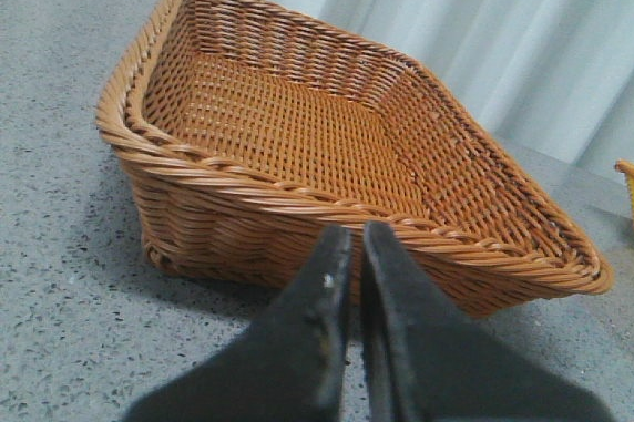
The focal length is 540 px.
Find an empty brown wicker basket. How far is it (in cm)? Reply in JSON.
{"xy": [333, 127], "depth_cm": 42.7}
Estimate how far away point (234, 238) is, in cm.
21.4
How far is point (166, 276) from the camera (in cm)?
22.7
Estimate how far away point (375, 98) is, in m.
0.514
